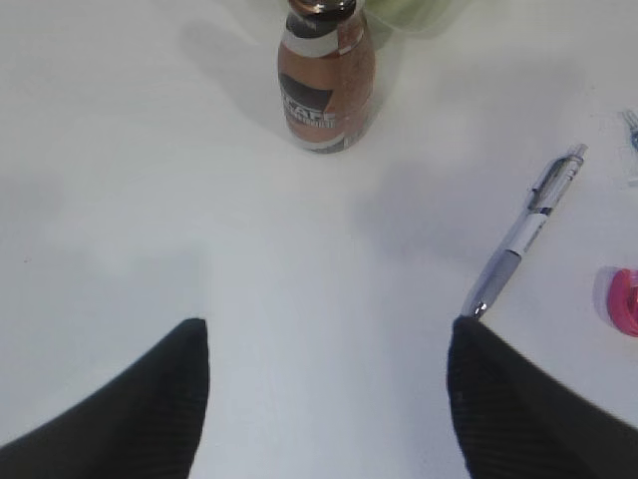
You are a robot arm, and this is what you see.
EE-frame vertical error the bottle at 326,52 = 6.4 cm up.
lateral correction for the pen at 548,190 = Right.
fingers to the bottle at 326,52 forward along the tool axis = 15.9 cm.
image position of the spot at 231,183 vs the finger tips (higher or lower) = Higher.
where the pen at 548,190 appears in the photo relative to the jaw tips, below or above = Above.
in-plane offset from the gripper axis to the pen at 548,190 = 15.1 cm right, 2.6 cm down.
